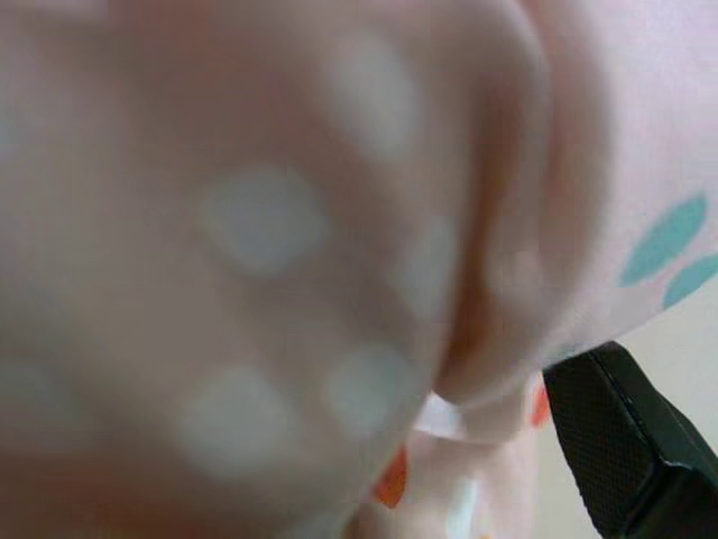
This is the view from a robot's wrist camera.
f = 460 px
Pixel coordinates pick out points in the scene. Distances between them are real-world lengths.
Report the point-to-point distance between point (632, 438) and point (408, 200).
50 millimetres
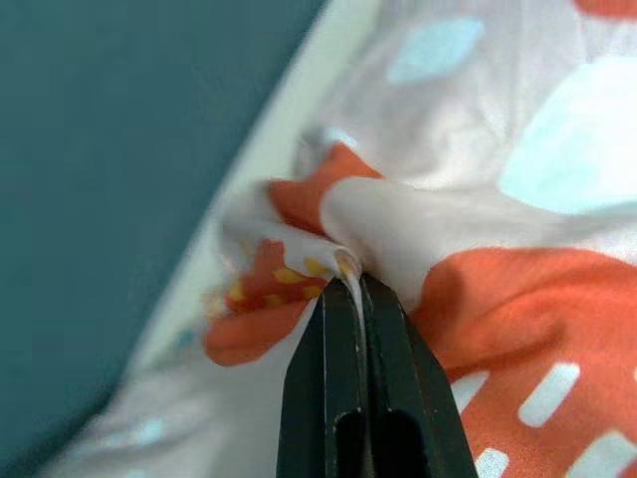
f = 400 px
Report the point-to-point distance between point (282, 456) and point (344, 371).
17 millimetres
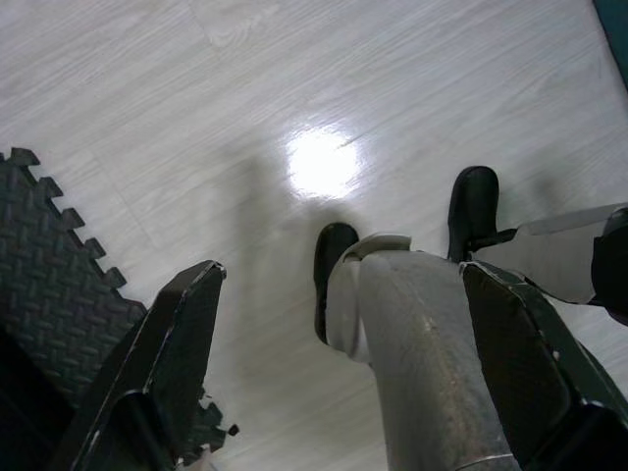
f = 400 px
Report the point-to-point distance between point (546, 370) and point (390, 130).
559 millimetres
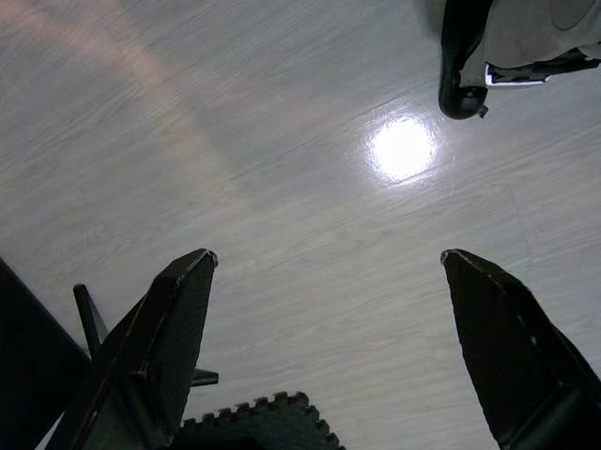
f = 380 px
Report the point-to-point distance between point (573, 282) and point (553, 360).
644 millimetres
